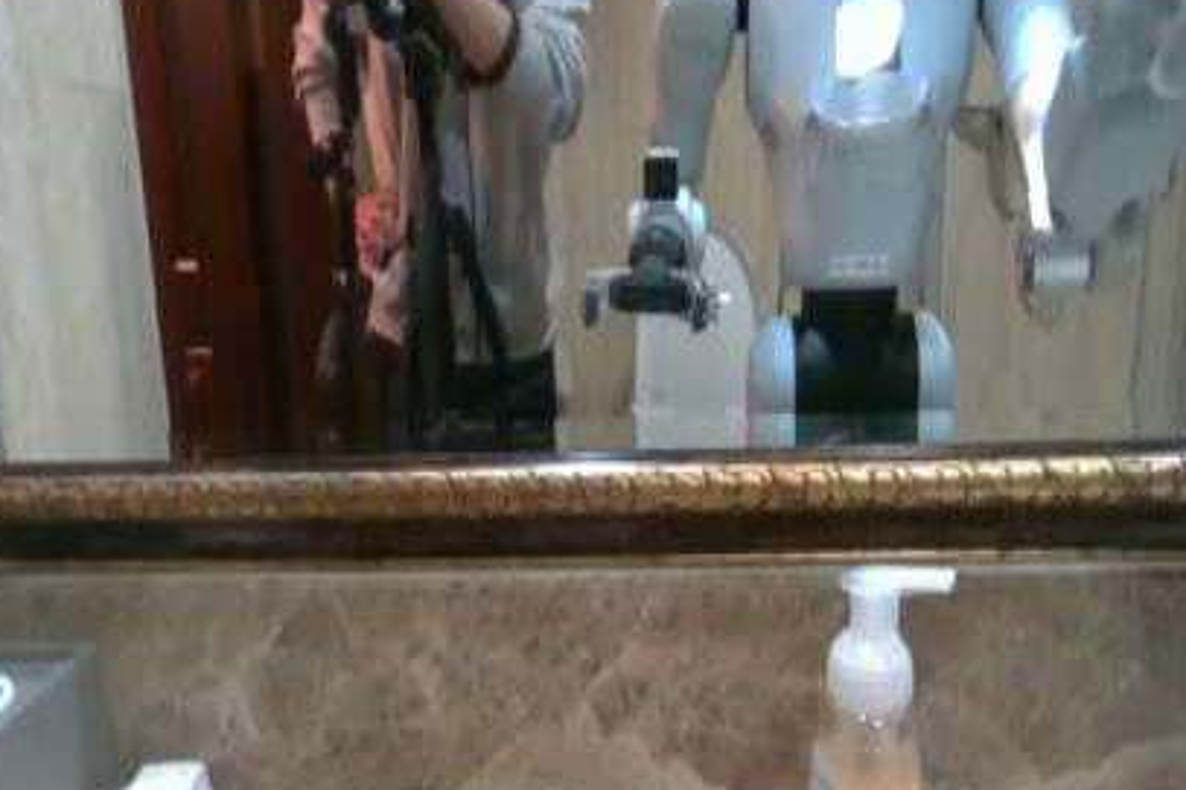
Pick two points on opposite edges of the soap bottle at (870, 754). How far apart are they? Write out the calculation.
Real size ≈ 4.6 cm
Opposite edges: (813, 747), (920, 761)
Size in pixels = sqrt((920 - 813)^2 + (761 - 747)^2) = 108 px
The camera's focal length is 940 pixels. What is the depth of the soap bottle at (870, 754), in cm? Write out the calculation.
Depth = focal length * real size / size in pixels = 940 * 4.6 / 108 = 40.0 cm
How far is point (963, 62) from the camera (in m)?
0.950
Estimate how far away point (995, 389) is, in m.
2.174
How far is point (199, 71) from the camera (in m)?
1.561
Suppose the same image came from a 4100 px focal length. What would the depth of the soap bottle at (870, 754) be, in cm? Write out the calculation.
Depth = focal length * real size / size in pixels = 4100 * 4.6 / 108 = 174.6 cm
